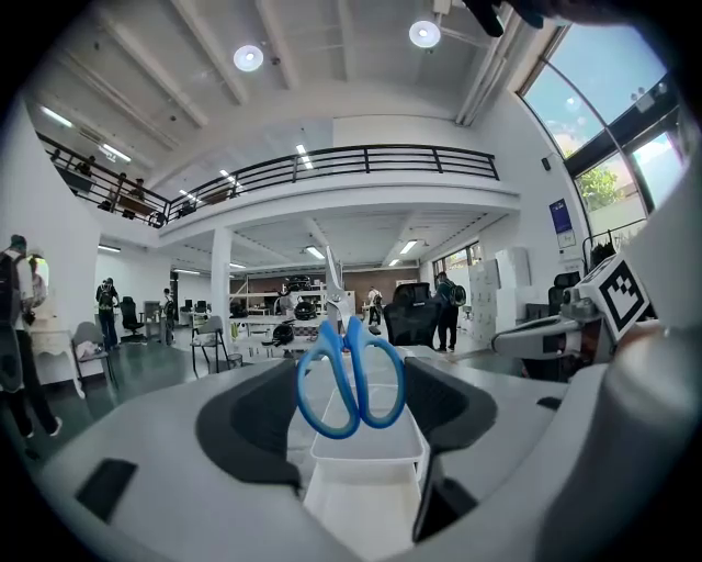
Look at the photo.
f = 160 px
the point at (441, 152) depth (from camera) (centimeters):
240.5
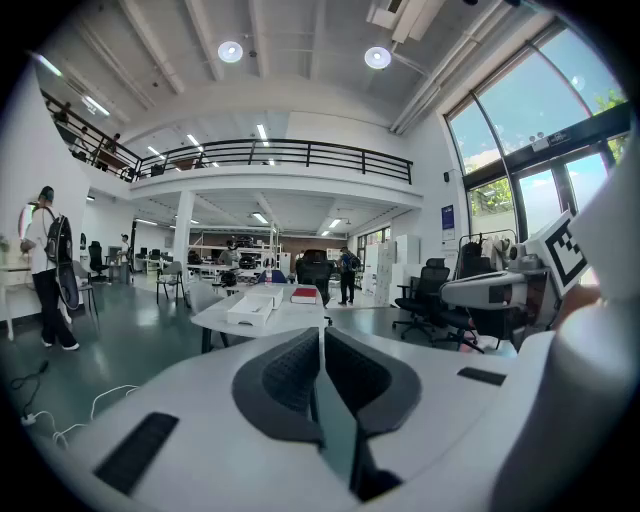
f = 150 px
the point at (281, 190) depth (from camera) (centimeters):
284.2
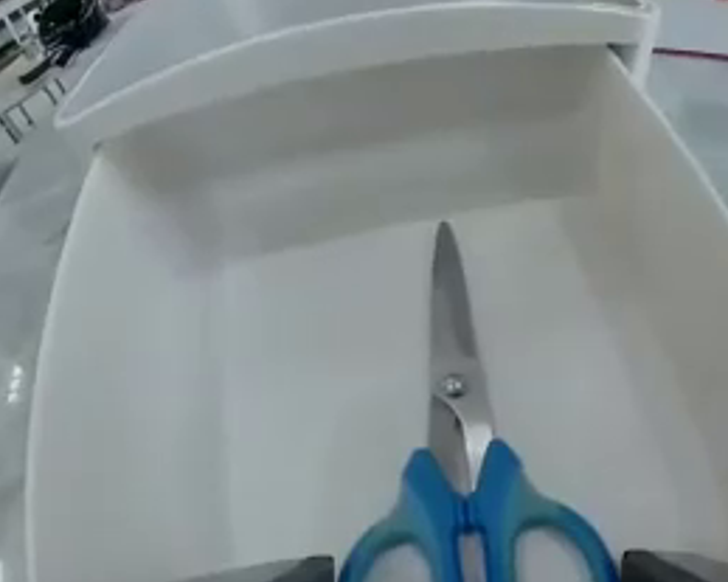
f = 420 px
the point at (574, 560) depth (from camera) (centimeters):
8.7
